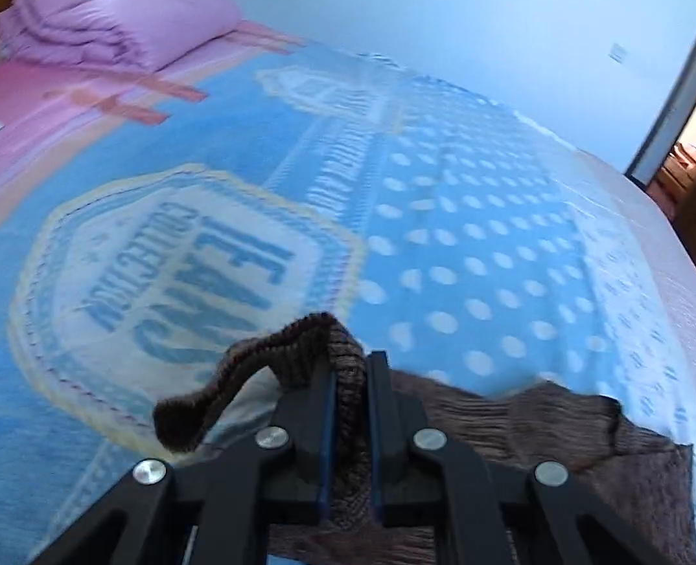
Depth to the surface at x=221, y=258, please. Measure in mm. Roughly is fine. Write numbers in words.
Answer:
Three hundred sixty-three millimetres.
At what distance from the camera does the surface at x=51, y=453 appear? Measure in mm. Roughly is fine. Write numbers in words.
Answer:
One hundred ninety-four millimetres.
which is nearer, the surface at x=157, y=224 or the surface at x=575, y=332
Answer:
The surface at x=157, y=224.
